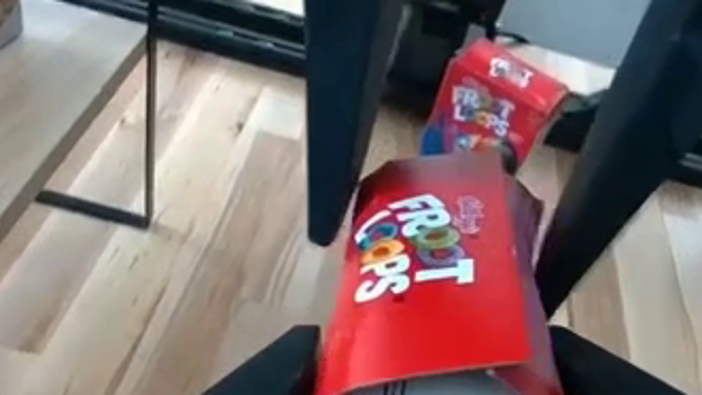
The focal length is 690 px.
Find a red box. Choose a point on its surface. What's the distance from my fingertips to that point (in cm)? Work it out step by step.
Where the fingertips would meet: pixel (437, 359), depth ≈ 11.0 cm
Red box: pixel (499, 98), depth ≈ 45.5 cm
Ahead = object depth - fingertip depth = 45.5 - 11.0 = 34.5 cm
Right of the fingertips ≈ 7.3 cm
Down from the fingertips ≈ -11.2 cm
Straight-line distance = √(ahead² + right² + down²) = √(34.5² + 7.3² + (-11.2)²) = 37.0 cm
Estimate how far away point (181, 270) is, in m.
0.438
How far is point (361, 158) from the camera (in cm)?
12.8
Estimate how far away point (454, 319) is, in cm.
8.9
